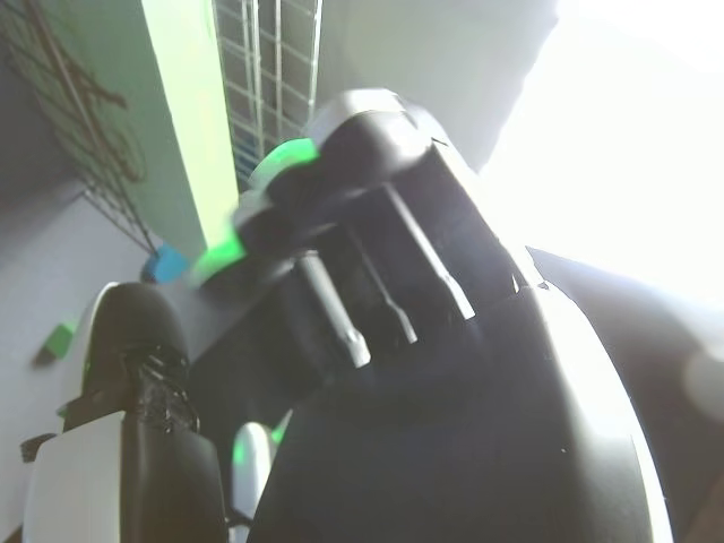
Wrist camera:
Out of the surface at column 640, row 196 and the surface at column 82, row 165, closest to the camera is the surface at column 82, row 165.
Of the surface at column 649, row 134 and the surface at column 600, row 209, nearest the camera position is the surface at column 649, row 134.
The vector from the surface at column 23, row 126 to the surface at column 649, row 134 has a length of 50.3 centimetres.
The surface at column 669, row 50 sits 29.6 centimetres from the camera.
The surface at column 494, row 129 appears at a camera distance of 35.6 centimetres.
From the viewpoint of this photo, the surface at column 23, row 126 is 24.0 centimetres away.
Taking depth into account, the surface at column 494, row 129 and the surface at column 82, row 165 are 35.9 centimetres apart.
